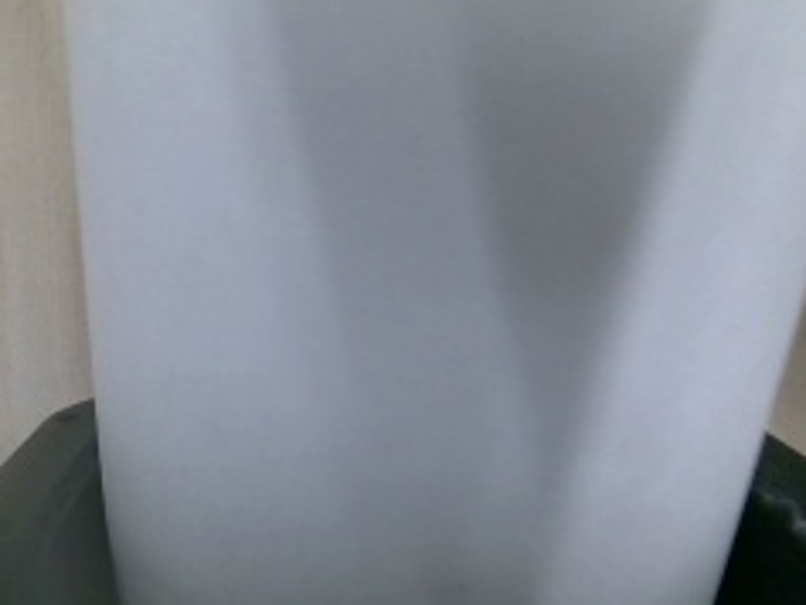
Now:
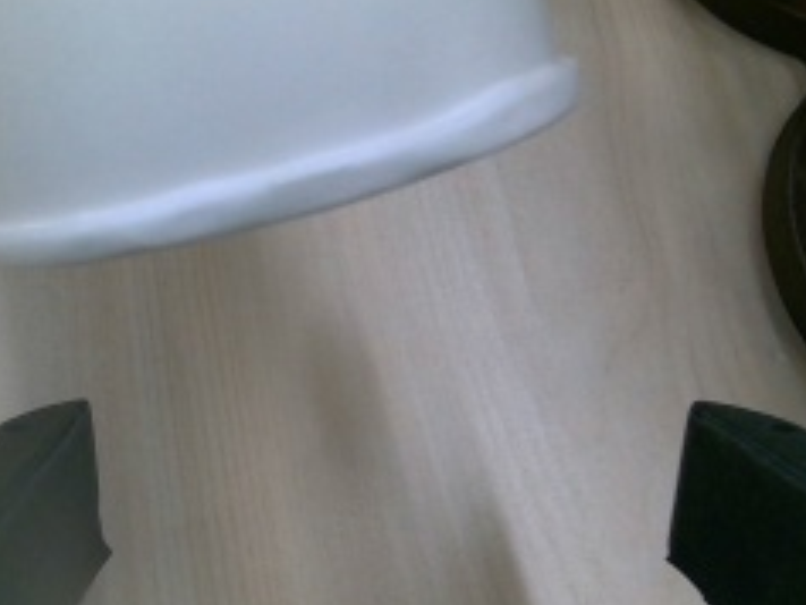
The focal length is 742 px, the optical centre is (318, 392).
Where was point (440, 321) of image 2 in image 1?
hidden
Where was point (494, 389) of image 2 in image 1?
hidden
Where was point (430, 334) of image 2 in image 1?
hidden
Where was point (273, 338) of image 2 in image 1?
hidden
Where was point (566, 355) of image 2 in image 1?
hidden
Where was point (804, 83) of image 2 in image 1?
out of view
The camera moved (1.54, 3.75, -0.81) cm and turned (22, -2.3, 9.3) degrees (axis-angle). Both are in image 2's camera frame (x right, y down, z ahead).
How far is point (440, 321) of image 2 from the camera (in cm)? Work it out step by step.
Match in image 1: hidden, so can't triangulate
Depth ≈ 16.5 cm
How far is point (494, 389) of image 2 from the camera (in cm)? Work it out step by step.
Match in image 1: hidden, so can't triangulate
Depth ≈ 16.0 cm
